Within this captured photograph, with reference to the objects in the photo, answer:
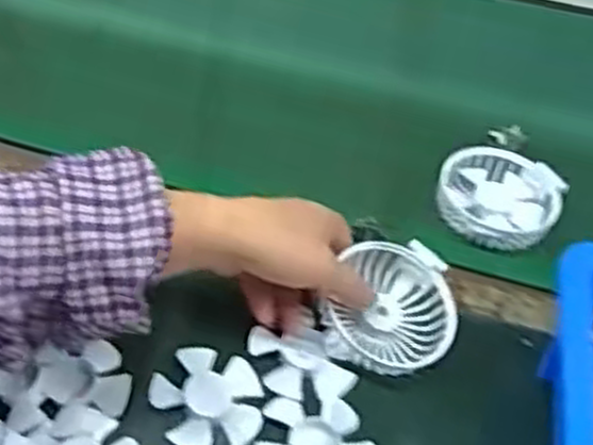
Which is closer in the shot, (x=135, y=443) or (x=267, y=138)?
(x=135, y=443)

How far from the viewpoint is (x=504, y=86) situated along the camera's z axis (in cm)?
84.9

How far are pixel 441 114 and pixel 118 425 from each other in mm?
433

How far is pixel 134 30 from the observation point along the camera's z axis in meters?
0.81

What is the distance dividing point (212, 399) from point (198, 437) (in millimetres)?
25

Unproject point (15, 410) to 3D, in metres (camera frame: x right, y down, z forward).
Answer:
(-0.176, 0.118, 0.508)

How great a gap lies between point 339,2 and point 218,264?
48.0 cm

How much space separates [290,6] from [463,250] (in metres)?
0.34

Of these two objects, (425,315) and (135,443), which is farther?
(425,315)

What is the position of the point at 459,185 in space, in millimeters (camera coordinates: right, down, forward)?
(132, -32, 713)

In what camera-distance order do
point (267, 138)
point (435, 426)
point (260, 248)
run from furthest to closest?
point (267, 138), point (435, 426), point (260, 248)

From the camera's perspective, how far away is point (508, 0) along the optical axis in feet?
3.12

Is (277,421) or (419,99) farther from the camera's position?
(419,99)

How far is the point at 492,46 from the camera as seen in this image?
0.89 m

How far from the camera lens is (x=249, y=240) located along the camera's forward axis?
1.654ft

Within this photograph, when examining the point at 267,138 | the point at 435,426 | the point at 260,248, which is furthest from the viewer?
the point at 267,138

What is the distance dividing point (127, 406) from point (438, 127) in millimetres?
401

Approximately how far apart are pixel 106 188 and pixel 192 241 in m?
0.07

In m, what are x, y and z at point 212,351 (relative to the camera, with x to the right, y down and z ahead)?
(-0.058, 0.087, 0.569)

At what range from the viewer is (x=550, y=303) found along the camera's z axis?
659 millimetres

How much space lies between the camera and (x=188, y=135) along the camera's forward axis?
77.4 cm

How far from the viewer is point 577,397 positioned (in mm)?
528

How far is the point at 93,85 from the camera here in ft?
2.55
